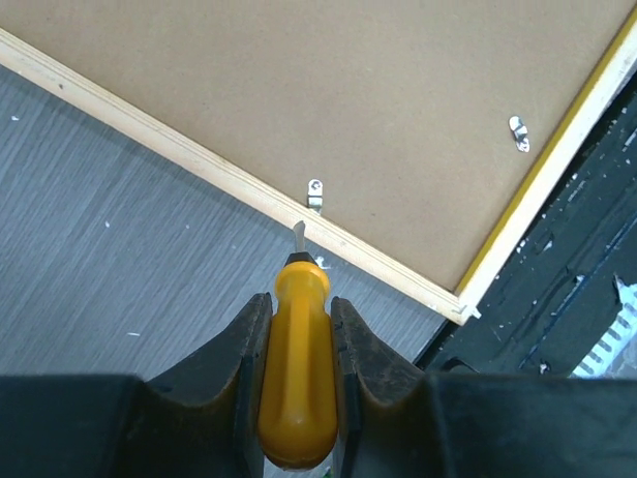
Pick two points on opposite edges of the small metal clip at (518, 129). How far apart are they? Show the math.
Actual size ≈ 2.4 cm
Opposite edges: (513, 116), (526, 151)
Apparent size = √((526 - 513)² + (151 - 116)²) = 37 px
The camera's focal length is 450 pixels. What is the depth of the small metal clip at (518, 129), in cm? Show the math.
Distance from the camera = focal length × actual size / apparent size = 450 × 2.4 / 37 = 29.2 cm
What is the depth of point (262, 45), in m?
0.24
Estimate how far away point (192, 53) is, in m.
0.24
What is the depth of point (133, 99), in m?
0.24
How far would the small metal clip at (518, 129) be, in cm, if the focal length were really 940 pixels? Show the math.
Distance from the camera = focal length × actual size / apparent size = 940 × 2.4 / 37 = 61.0 cm
